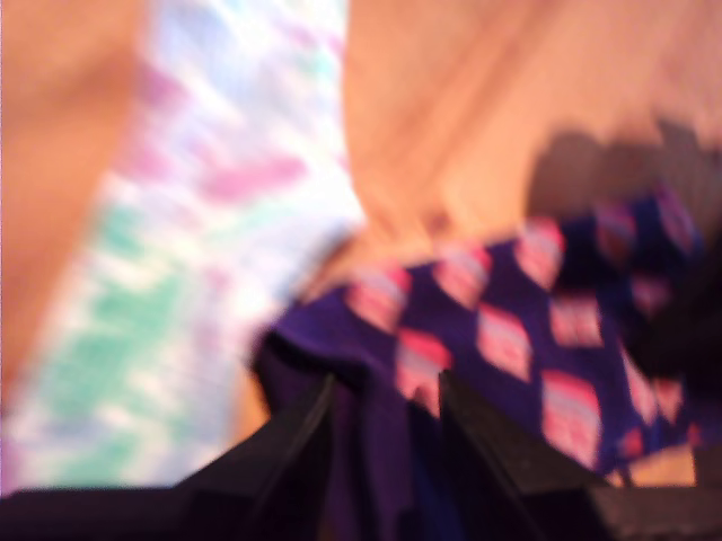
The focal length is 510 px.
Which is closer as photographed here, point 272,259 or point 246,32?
point 272,259

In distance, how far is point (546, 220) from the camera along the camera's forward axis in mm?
199

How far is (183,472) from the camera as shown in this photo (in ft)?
0.511

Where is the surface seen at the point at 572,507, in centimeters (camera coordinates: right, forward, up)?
(2.3, 6.0, -2.7)

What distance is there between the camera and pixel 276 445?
3.66 inches

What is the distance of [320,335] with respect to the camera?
0.143 m

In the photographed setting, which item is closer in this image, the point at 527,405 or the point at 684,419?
the point at 527,405

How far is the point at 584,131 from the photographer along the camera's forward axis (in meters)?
0.215

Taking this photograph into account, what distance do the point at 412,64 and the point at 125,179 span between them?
12.1 centimetres

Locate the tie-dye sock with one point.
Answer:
(193, 225)

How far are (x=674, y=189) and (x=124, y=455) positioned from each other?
0.226m

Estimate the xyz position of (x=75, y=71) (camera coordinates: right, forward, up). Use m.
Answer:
(-0.112, 0.192, 0.079)

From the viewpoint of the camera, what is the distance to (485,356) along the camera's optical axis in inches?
5.97

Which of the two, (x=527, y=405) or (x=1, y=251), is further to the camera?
(x=1, y=251)

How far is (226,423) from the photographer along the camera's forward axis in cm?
16.2

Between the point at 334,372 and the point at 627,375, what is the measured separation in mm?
84

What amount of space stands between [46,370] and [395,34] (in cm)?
18.2

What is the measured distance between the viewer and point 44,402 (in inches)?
6.16
